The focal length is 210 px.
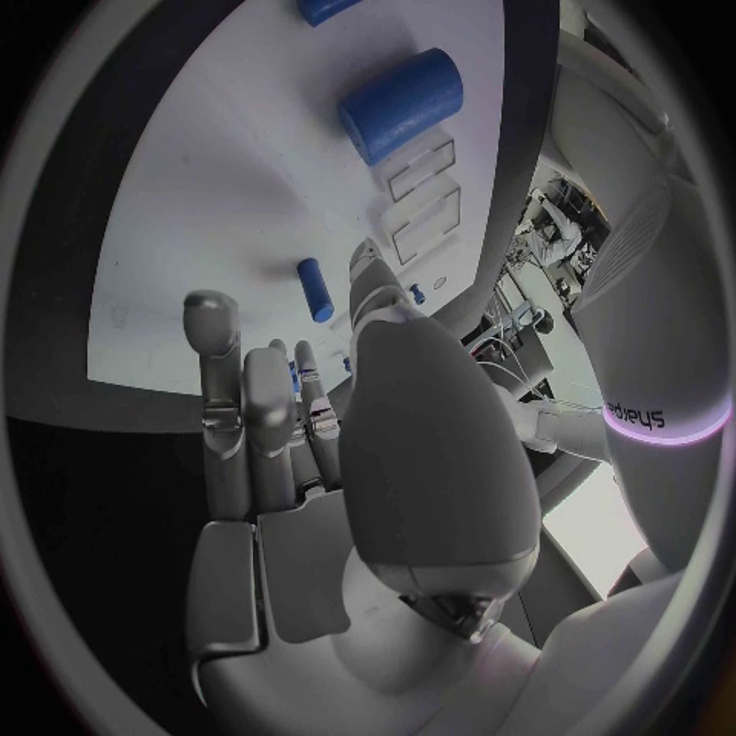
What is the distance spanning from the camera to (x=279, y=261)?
124mm

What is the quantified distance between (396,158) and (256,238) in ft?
0.322

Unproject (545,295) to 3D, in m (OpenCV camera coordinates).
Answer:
(2.647, -0.833, 2.230)

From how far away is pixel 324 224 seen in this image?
0.125 meters

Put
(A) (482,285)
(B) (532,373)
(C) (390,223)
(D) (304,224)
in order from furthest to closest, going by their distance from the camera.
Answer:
(B) (532,373) > (A) (482,285) > (C) (390,223) > (D) (304,224)

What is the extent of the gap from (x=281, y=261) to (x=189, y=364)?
4.97 inches

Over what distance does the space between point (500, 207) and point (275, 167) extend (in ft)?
0.876

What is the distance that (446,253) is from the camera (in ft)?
0.715

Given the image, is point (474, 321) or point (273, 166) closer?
point (273, 166)

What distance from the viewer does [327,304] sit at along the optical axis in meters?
0.128

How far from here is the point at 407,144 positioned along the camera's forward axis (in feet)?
0.353

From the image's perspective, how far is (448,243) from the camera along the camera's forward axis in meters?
0.207

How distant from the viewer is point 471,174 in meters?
0.142

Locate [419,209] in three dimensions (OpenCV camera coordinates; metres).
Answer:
(0.044, -0.097, 0.137)

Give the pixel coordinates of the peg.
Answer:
(313, 290)

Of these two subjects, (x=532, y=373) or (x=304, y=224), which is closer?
(x=304, y=224)

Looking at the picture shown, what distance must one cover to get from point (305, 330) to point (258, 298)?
3.08 inches

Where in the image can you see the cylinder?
(404,105)

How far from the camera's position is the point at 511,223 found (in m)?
0.241
